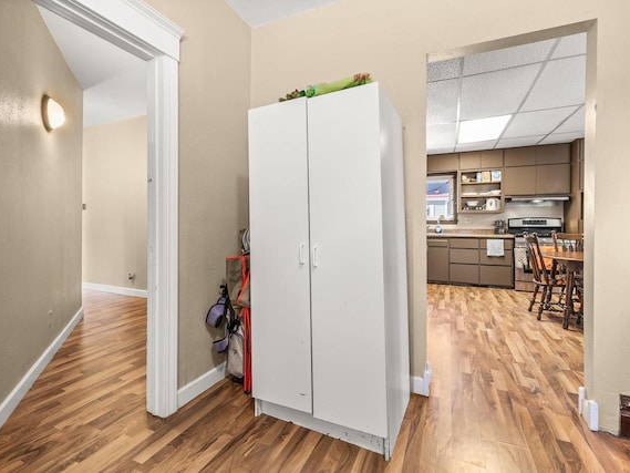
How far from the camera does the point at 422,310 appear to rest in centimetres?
201

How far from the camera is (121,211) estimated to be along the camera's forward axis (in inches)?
190

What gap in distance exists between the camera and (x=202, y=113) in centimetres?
204

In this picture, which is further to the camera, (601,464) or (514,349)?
(514,349)

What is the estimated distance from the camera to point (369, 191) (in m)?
1.46

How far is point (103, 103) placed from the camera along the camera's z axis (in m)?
4.14

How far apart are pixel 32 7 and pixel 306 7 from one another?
75.2 inches

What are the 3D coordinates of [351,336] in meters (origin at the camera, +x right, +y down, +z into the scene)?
(0.18, 0.48, 1.52)

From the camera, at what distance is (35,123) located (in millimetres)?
2342

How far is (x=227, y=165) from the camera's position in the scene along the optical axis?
225 cm

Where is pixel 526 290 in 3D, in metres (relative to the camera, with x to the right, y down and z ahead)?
(3.45, 0.89, 5.14)

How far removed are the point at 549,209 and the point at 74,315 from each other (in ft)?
24.2

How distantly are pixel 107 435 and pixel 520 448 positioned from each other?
2.07m

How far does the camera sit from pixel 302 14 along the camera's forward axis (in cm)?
232

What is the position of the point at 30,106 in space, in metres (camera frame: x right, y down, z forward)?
(-2.06, -0.94, 2.26)

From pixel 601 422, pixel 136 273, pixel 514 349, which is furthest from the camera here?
pixel 136 273

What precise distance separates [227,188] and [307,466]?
1.72 metres

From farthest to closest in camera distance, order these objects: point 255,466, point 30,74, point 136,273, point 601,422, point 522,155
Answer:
point 522,155
point 136,273
point 30,74
point 601,422
point 255,466

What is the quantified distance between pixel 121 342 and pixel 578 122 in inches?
244

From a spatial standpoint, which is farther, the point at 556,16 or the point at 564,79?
the point at 564,79

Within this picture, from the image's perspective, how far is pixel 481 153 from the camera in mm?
5905

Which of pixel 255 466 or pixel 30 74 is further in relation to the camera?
pixel 30 74

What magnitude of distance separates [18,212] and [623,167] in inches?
140
